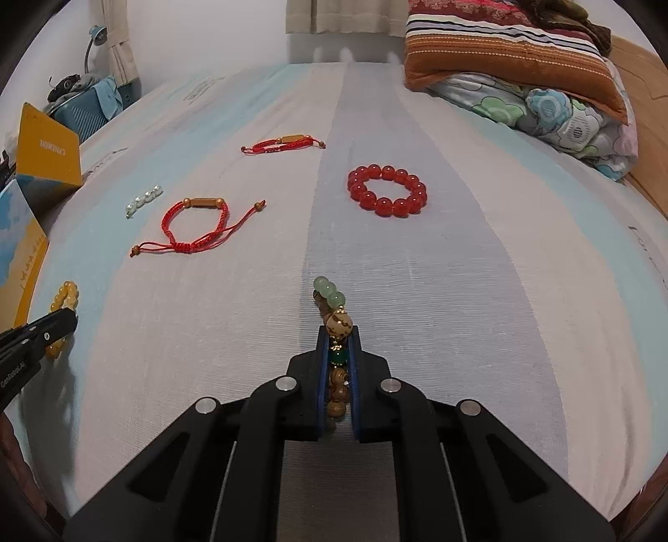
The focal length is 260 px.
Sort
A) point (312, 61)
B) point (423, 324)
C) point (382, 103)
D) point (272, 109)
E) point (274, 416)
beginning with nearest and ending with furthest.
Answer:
1. point (274, 416)
2. point (423, 324)
3. point (272, 109)
4. point (382, 103)
5. point (312, 61)

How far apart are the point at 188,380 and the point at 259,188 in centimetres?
16.2

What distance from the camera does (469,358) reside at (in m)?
0.117

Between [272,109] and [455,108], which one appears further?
[455,108]

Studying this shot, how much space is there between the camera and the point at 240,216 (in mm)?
180

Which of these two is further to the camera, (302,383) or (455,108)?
(455,108)

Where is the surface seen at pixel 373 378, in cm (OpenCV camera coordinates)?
(1.1, 3.5, 7.7)

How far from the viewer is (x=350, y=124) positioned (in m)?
0.344

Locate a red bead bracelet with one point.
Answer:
[386, 190]

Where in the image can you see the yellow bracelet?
(65, 296)

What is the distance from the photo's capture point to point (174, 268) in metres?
0.147

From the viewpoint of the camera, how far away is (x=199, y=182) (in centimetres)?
21.9

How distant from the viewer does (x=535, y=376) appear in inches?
4.19

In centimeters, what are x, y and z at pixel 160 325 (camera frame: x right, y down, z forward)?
(-10.5, 3.2, 12.1)

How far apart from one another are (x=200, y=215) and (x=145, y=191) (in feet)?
0.399

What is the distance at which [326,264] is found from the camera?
153 mm

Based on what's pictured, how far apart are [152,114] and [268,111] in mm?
559

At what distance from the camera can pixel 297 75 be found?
2.179 ft

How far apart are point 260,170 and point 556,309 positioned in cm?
27.9
